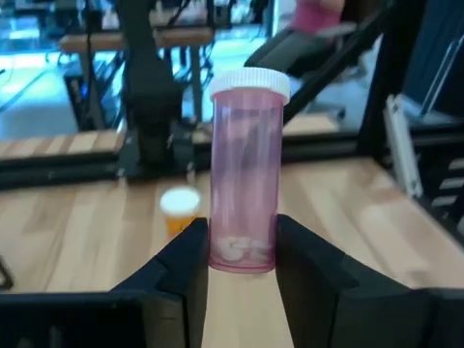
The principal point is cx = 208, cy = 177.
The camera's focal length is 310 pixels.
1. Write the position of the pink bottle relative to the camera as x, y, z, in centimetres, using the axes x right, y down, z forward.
[1.2, -2.6, 9.3]
